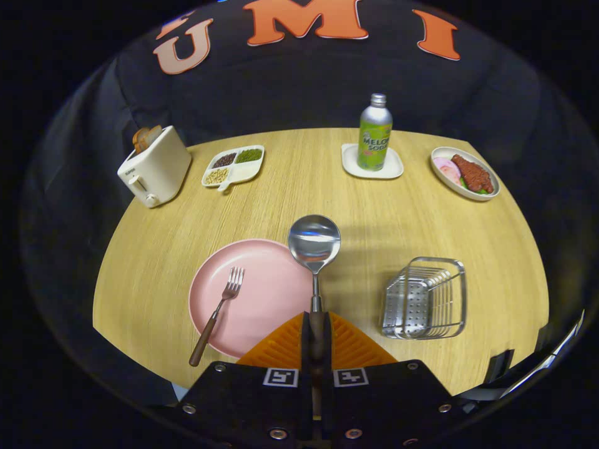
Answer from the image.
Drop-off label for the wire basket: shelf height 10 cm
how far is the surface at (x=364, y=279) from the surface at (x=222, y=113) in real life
About 791 millimetres apart.
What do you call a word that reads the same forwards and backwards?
A palindrome
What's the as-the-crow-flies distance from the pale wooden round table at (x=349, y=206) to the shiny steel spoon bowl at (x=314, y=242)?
roughly 223 millimetres
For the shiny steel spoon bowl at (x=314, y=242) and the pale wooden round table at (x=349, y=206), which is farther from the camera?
The pale wooden round table, it's more distant.
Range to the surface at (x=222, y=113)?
It's about 635 millimetres away.
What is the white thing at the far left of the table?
A toaster with bread in it
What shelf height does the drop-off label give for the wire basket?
10 cm
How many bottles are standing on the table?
One
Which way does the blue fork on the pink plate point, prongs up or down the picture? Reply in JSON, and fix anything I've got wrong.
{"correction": "The fork isn't blue; it has silver prongs and a brown handle.", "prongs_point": "up"}
